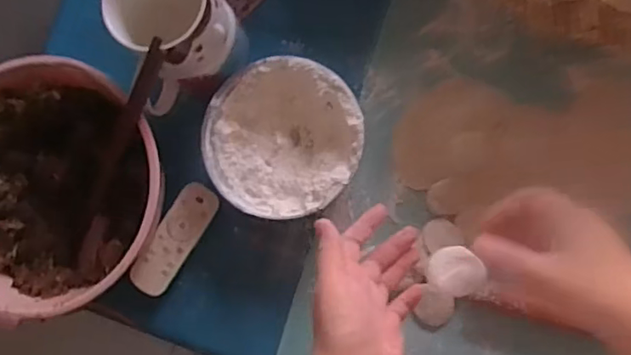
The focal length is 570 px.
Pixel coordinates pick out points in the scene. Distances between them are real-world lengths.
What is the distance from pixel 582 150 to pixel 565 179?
0.029m

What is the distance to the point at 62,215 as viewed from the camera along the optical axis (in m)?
0.514

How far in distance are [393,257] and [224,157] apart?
17.6 cm

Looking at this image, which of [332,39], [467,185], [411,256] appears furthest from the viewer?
[332,39]

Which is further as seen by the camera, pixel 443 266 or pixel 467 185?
pixel 467 185

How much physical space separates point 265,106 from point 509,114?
0.722 feet

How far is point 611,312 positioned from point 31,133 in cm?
46.6

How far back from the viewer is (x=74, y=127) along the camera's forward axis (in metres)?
0.503

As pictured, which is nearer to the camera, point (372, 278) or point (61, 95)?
point (372, 278)

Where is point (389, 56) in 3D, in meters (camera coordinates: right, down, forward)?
(0.070, -0.115, 0.541)

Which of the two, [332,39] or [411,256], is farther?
[332,39]

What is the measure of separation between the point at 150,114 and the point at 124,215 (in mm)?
97

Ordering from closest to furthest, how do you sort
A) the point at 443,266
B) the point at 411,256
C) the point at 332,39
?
the point at 443,266 → the point at 411,256 → the point at 332,39

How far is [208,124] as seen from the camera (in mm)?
505

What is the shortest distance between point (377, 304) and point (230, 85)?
233 mm

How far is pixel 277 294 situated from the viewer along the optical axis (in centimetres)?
52.2

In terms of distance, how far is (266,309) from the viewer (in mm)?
522

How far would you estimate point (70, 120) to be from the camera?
50.0 centimetres

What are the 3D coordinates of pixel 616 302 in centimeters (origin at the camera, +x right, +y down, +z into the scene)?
(16.9, 7.0, 31.9)

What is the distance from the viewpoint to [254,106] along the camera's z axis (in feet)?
1.727

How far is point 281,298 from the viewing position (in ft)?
1.704

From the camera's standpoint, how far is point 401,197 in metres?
0.516

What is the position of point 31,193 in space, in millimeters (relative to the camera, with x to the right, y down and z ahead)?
(-254, 14, 508)
